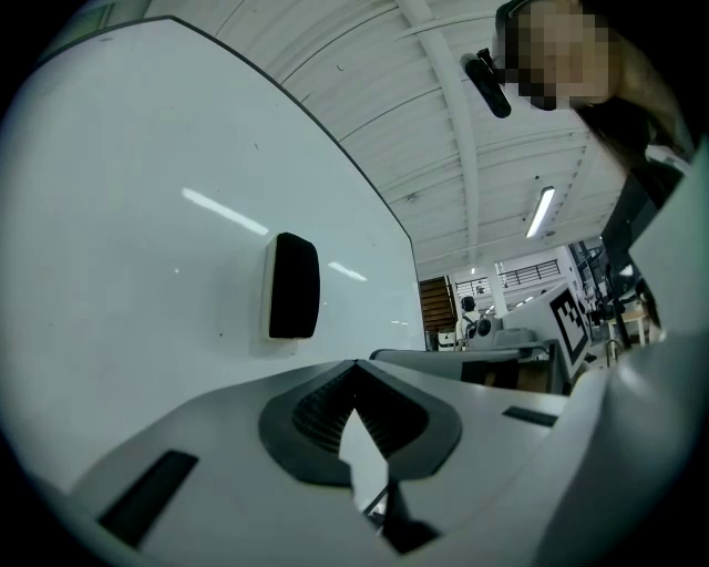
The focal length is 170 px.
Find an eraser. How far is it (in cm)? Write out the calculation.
Pixel: (294, 286)
Edge pixels: (262, 285), (319, 289)
Apparent size = √((319 − 262)² + (289 − 285)²) = 57 px
Real size ≈ 6.2 cm
Depth = focal length × real size / apparent size = 170 × 6.2 / 57 = 18.5 cm
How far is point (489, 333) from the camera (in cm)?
13.1
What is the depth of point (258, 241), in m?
0.172
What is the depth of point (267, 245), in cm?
18.1
